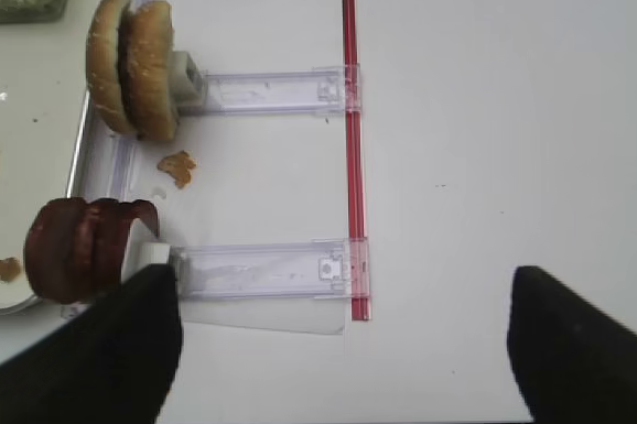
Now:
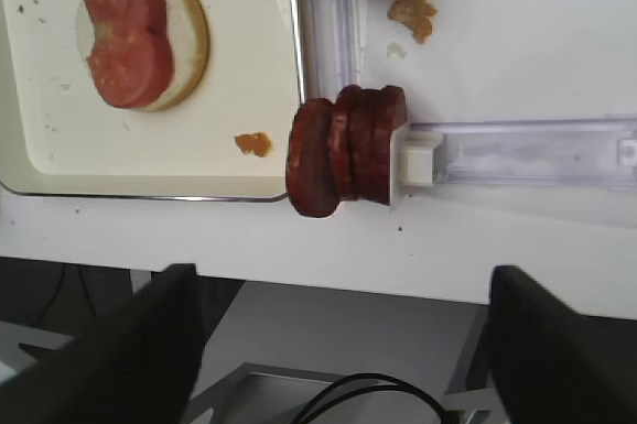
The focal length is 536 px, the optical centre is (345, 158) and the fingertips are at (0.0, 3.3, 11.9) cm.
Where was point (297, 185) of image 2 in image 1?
[35, 249]
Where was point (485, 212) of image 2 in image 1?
[216, 327]
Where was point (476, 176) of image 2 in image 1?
[212, 294]
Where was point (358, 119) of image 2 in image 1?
[109, 215]
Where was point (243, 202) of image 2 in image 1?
out of view
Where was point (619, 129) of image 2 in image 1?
[320, 251]
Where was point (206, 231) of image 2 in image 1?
out of view
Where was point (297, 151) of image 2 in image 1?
[44, 217]
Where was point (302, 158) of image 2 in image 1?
[47, 225]
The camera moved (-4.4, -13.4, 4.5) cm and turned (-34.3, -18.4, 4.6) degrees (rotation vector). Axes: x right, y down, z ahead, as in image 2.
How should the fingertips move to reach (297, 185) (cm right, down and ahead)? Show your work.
In image 1: (35, 249)
Lens distortion: small
Corrected for the turn = (35, 249) rotated by (34.3, 18.4, -4.6) degrees = (220, -64)
Disparity in y = -64 - 185 = -249 px
Pixels from centre = -64 - 158 = -222 px
Depth = (focal length × move down - pixels from centre × move ahead) / disparity = (536 × (-13.4) - (-222) × 4.5) / (-249) = (-7182.4 - (-999)) / (-249) = -6183.4 / (-249) = 24.8 cm
Right of the camera = (x - centre x) × depth / focal length = (297 - 345) × 24.8 / 536 = -2.2 cm
Down from the camera = (y - centre y) × depth / focal length = (185 - 158) × 24.8 / 536 = 1.2 cm
Offset = (right, down, depth) - fingertips = (-2.2, 1.2, 24.8) - (0.0, 3.3, 11.9) = (-2.2, -2.1, 12.9) cm
Would closing now pinch that exact spot? no
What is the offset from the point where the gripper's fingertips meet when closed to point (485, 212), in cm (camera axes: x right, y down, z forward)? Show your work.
In image 1: (216, 327)
Lens distortion: small
Corrected for the turn = (216, 327) rotated by (34.3, 18.4, -4.6) degrees = (396, -4)
Disparity in y = -4 - 212 = -216 px
Pixels from centre = -4 - 158 = -162 px
Depth = (focal length × move down - pixels from centre × move ahead) / disparity = (536 × (-13.4) - (-162) × 4.5) / (-216) = (-7182.4 - (-729)) / (-216) = -6453.4 / (-216) = 29.9 cm
Right of the camera = (x - centre x) × depth / focal length = (485 - 345) × 29.9 / 536 = 7.8 cm
Down from the camera = (y - centre y) × depth / focal length = (212 - 158) × 29.9 / 536 = 3.0 cm
Offset = (right, down, depth) - fingertips = (7.8, 3.0, 29.9) - (0.0, 3.3, 11.9) = (7.8, -0.3, 18.0) cm
Would closing now pinch that exact spot? no
